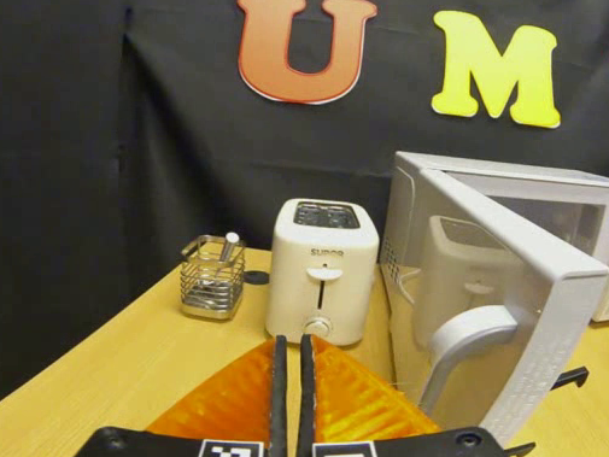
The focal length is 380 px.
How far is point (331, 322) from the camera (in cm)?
40.2
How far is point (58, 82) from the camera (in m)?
0.603
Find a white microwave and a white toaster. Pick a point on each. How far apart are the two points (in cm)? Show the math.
White microwave: at (490, 297), depth ≈ 16.4 cm
White toaster: at (325, 230), depth ≈ 41.1 cm
Difference in the image plane ≈ 7.0 cm
Depth difference = 41.1 - 16.4 = 24.7 cm
Straight-line distance = sqrt(difference in the image plane^2 + depth difference^2) = sqrt(7.0^2 + 24.7^2) = 25.7 cm
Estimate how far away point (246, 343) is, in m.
0.397
